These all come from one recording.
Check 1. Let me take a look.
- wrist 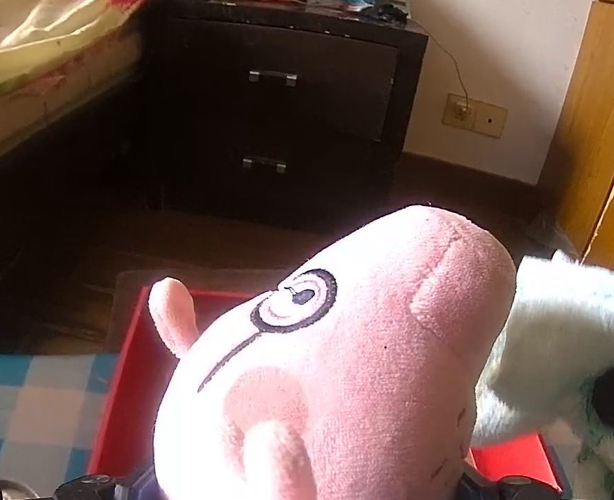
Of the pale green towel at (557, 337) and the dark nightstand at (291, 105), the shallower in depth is the pale green towel.
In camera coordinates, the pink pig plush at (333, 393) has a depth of 0.090 m.
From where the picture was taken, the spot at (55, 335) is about 0.786 m away.
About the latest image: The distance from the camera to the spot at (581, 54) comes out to 1.182 m.
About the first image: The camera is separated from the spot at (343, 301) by 0.100 m.
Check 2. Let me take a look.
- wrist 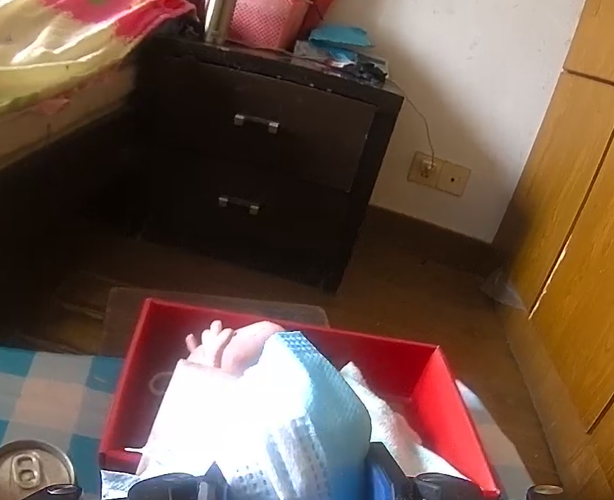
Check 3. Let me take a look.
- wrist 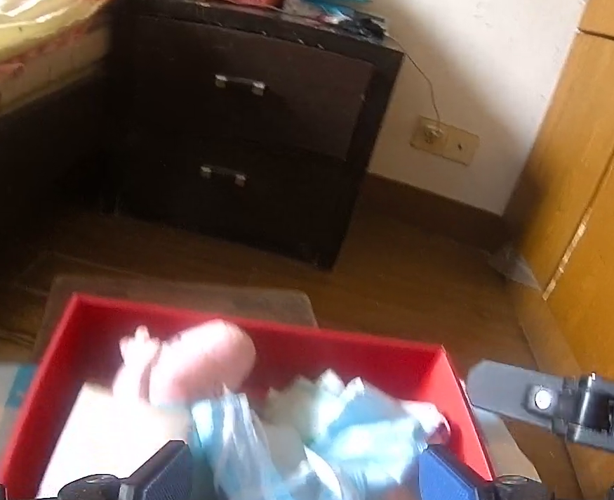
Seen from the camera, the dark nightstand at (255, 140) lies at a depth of 0.988 m.
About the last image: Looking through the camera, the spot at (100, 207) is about 1.081 m away.
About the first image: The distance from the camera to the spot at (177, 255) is 1.029 m.
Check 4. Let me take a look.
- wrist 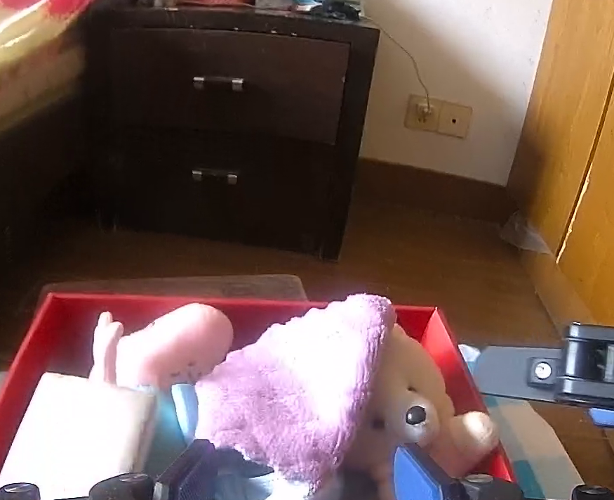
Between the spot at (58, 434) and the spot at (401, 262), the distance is 0.982 m.
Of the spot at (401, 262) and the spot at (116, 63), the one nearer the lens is the spot at (116, 63).
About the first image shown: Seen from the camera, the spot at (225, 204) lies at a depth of 1.137 m.
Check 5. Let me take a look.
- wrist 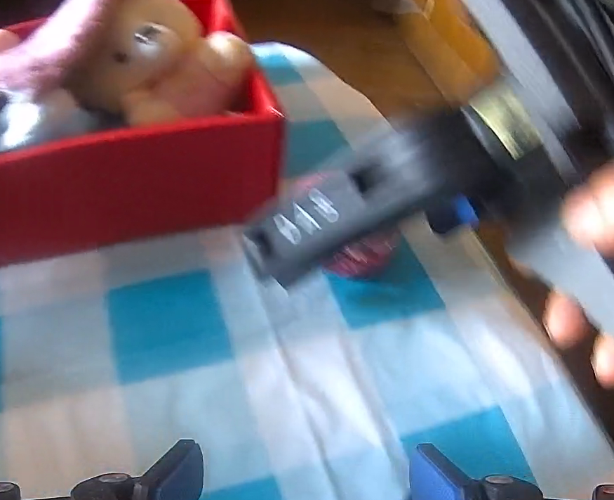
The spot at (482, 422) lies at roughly 0.223 m from the camera.
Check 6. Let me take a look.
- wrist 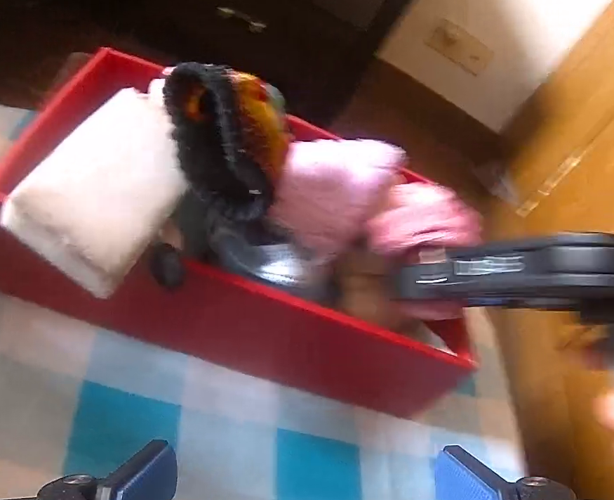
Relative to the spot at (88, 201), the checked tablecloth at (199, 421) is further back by 0.064 m.
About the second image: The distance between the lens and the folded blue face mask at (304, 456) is 0.109 m.
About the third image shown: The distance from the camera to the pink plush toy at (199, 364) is 0.311 m.
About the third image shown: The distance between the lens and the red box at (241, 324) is 0.360 m.
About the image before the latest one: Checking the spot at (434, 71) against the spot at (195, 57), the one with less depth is the spot at (195, 57).
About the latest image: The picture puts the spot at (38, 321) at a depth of 0.258 m.
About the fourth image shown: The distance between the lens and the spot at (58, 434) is 0.199 m.
